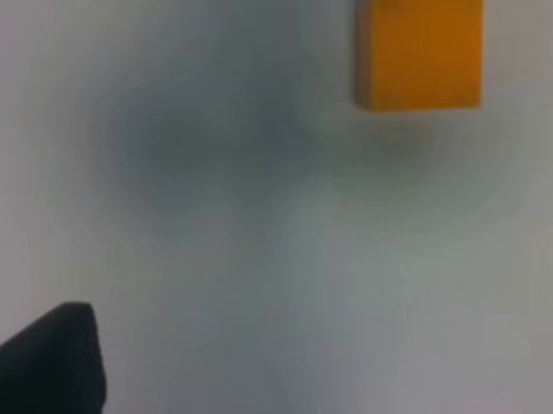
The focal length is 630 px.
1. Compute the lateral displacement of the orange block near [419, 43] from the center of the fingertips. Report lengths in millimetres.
right 27 millimetres
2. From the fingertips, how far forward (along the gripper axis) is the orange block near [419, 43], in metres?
0.121 metres
